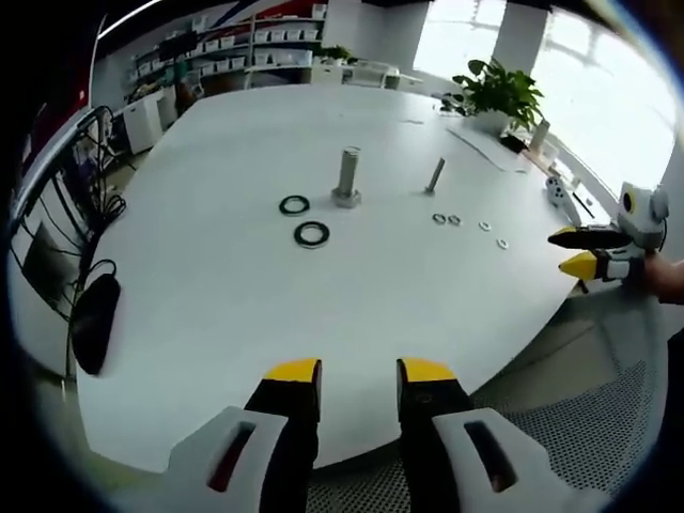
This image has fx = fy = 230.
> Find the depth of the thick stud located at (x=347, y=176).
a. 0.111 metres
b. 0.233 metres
b
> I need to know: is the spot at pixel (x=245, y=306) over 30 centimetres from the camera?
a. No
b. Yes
a
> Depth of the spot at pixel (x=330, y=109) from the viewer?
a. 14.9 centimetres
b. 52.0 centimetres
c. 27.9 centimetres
b
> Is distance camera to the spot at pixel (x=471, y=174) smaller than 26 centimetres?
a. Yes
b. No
b
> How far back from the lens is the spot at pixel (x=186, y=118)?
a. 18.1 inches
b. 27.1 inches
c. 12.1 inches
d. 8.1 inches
a
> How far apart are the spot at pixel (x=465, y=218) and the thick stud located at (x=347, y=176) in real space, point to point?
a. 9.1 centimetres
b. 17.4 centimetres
b
